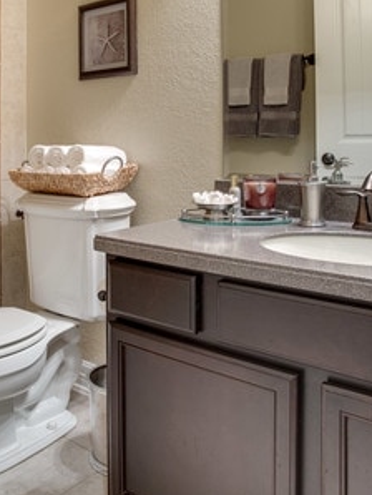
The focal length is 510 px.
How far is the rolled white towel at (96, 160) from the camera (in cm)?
187.5
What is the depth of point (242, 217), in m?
1.50
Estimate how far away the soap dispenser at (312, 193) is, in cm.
144.4
